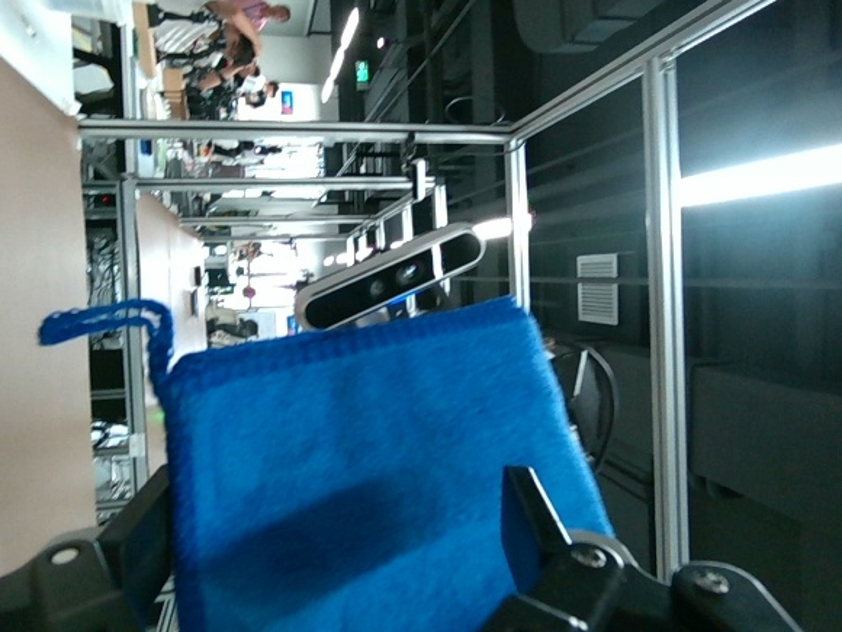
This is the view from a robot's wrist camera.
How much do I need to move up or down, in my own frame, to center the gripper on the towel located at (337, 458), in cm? up: 1.7
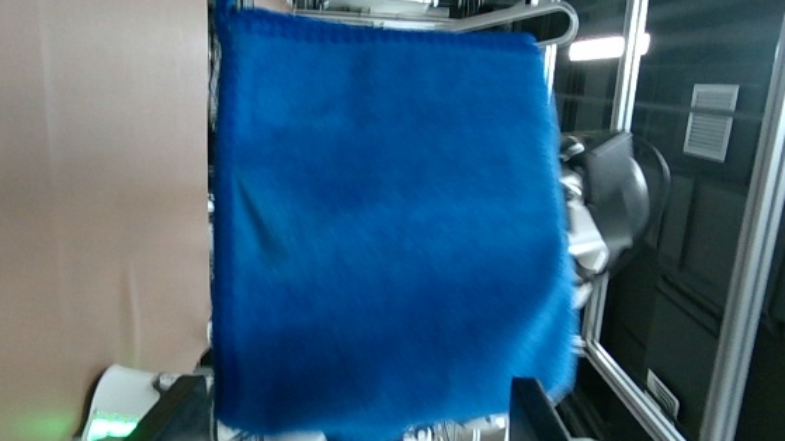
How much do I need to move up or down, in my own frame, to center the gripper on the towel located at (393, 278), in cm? up: 4.2
